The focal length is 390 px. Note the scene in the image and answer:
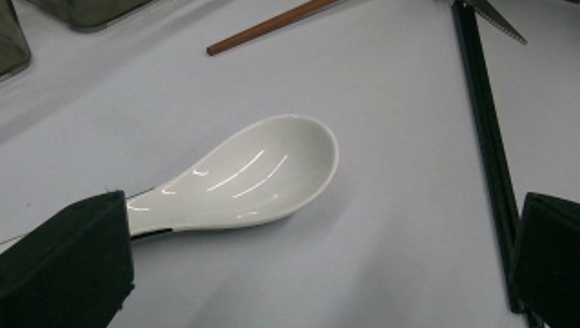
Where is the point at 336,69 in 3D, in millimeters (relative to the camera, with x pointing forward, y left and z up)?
(220, -25, 52)

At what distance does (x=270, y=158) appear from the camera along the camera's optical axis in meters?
0.154

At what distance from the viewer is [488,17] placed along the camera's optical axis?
0.958 ft

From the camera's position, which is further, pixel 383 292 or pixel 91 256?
pixel 383 292

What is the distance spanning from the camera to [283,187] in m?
0.148

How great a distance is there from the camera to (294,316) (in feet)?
0.418

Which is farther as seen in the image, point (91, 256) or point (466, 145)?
point (466, 145)

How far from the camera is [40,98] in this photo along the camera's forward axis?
169mm

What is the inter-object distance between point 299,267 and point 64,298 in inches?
3.49

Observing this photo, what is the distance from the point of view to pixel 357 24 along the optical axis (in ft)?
0.841

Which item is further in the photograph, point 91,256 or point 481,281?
point 481,281

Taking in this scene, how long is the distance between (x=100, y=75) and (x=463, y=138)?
0.591 feet

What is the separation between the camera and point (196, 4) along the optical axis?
0.782ft

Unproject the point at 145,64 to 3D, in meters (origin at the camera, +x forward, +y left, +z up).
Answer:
(0.195, 0.071, 0.049)

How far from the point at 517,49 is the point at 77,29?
273 millimetres

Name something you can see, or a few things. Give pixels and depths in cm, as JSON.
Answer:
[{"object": "white ceramic soup spoon", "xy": [252, 174], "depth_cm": 14.9}]

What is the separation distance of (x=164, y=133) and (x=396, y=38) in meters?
0.162

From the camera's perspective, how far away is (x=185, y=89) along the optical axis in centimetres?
18.9
